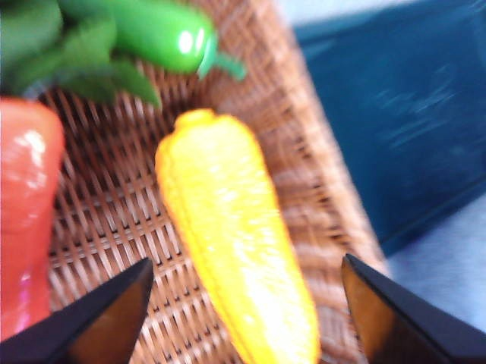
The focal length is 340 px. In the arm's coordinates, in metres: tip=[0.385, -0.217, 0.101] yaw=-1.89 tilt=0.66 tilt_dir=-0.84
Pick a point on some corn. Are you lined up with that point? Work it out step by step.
Corn: at (235, 258)
Where the gripper would land, going straight down: (231, 263)
Gap right in the picture ≈ 0.002 m
Gap up in the picture ≈ 0.002 m
Picture right, in the arm's axes = (cos(yaw), sin(yaw)) = (cos(-1.89), sin(-1.89)) = (-0.314, -0.949)
Picture up, in the arm's axes = (-sin(yaw), cos(yaw)) = (0.949, -0.314)
Move = gap right · picture right + gap up · picture up = 0.002 · (-0.314, -0.949) + 0.002 · (0.949, -0.314) = (0.001, -0.003) m
Target = tip + move = (0.385, -0.217) + (0.001, -0.003) = (0.386, -0.220) m
Distance to move = √(0.001² + (-0.003)²) = 0.003 m
Lined up (within 0.02 m)? 0.003 < 0.02, so yes
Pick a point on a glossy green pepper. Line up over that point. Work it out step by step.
Glossy green pepper: at (156, 30)
Where the gripper would land, going straight down: (231, 263)
Gap right in the picture ≈ -0.035 m
Gap up in the picture ≈ 0.100 m
Picture right, in the arm's axes = (cos(yaw), sin(yaw)) = (cos(-1.89), sin(-1.89)) = (-0.314, -0.949)
Picture up, in the arm's axes = (-sin(yaw), cos(yaw)) = (0.949, -0.314)
Move = gap right · picture right + gap up · picture up = -0.035 · (-0.314, -0.949) + 0.100 · (0.949, -0.314) = (0.106, 0.002) m
Target = tip + move = (0.385, -0.217) + (0.106, 0.002) = (0.491, -0.215) m
Distance to move = √(0.106² + 0.002²) = 0.106 m
Lined up already (within 0.02 m)? 0.106 ≥ 0.02, so no
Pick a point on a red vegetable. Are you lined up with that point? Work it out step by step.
Red vegetable: at (23, 212)
Where the gripper would land, going straight down: (231, 263)
Gap right in the picture ≈ -0.078 m
Gap up in the picture ≈ 0.019 m
Picture right, in the arm's axes = (cos(yaw), sin(yaw)) = (cos(-1.89), sin(-1.89)) = (-0.314, -0.949)
Picture up, in the arm's axes = (-sin(yaw), cos(yaw)) = (0.949, -0.314)
Move = gap right · picture right + gap up · picture up = -0.078 · (-0.314, -0.949) + 0.019 · (0.949, -0.314) = (0.043, 0.068) m
Target = tip + move = (0.385, -0.217) + (0.043, 0.068) = (0.428, -0.149) m
Distance to move = √(0.043² + 0.068²) = 0.080 m
Lined up (within 0.02 m)? 0.080 ≥ 0.02, so no
